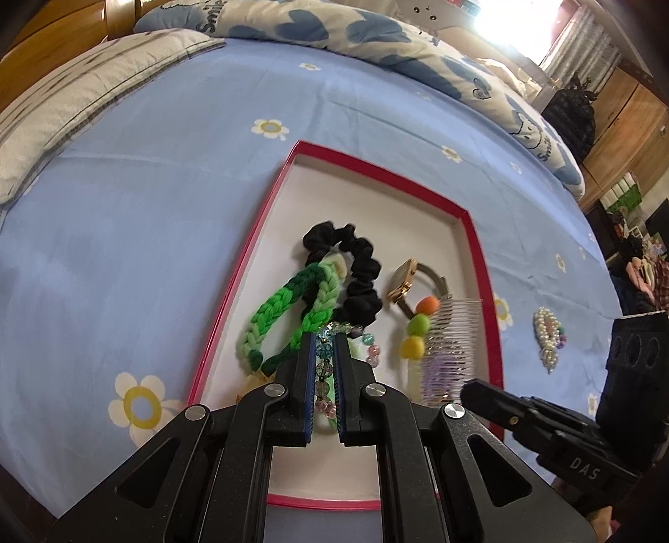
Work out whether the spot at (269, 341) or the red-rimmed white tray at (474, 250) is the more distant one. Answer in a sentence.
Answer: Measured from the camera, the farther of the spot at (269, 341) and the red-rimmed white tray at (474, 250) is the red-rimmed white tray at (474, 250).
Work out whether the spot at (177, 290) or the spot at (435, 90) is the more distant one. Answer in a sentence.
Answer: Measured from the camera, the farther of the spot at (177, 290) and the spot at (435, 90) is the spot at (435, 90).
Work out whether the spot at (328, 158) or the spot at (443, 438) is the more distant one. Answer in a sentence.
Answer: Measured from the camera, the farther of the spot at (328, 158) and the spot at (443, 438) is the spot at (328, 158).
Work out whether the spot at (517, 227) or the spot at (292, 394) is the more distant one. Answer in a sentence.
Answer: Measured from the camera, the farther of the spot at (517, 227) and the spot at (292, 394) is the spot at (517, 227).
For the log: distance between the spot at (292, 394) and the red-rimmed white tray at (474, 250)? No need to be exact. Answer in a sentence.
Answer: From the spot at (292, 394) to the red-rimmed white tray at (474, 250) it is 247 mm.
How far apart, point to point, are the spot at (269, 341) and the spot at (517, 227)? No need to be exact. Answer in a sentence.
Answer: The segment joining the spot at (269, 341) and the spot at (517, 227) has a length of 434 mm.
